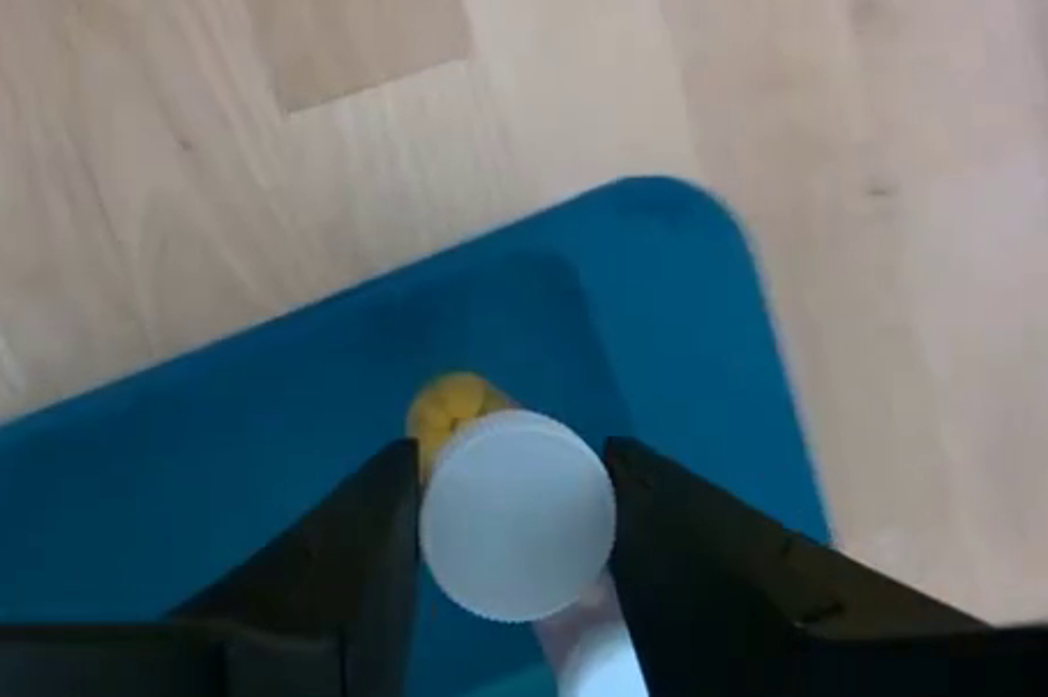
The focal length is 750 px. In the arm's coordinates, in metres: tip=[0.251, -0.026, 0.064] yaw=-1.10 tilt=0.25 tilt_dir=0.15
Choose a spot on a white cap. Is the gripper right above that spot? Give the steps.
White cap: pixel (520, 499)
Going straight down, the gripper lands at: (507, 465)
Offset right in the picture ≈ -0.001 m
Offset up in the picture ≈ 0.000 m
Picture right, in the arm's axes = (cos(yaw), sin(yaw)) = (cos(-1.10), sin(-1.10)) = (0.454, -0.891)
Picture up, in the arm's axes = (-sin(yaw), cos(yaw)) = (0.891, 0.454)
Move = offset right × picture right + offset up × picture up = -0.001 × (0.454, -0.891) + 0.000 × (0.891, 0.454) = (0.000, 0.001) m
Target = tip + move = (0.251, -0.026) + (0.000, 0.001) = (0.251, -0.025) m
Distance to move = √(0.000² + 0.001²) = 0.001 m
Lined up (within 0.02 m)? 0.001 < 0.02, so yes
